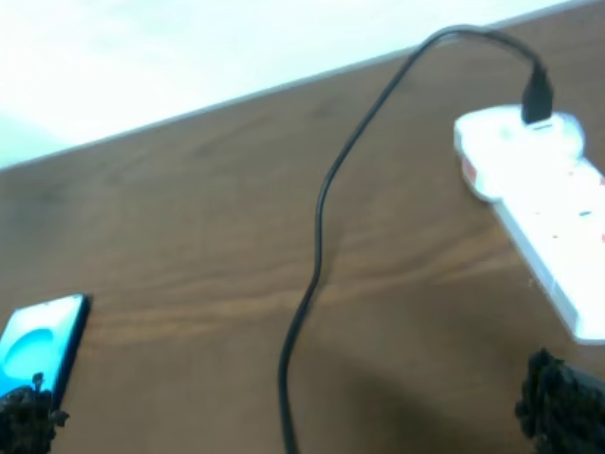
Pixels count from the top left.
the phone at x=37, y=347 distance from fingertips - 13in.
